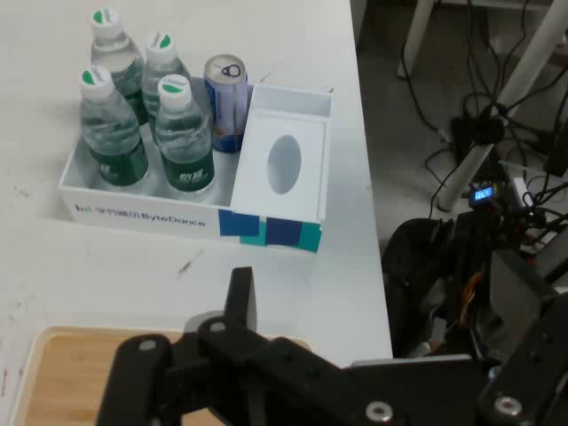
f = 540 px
The white cap @ 174,89 — how wide is it in reality, in centimetres?
Answer:
3.1
Would you mind estimating how wide the can is, in centimetres?
Answer:
4.5
Which is farther away in this picture, the white cap @ 174,89 or the can?
Answer:
can
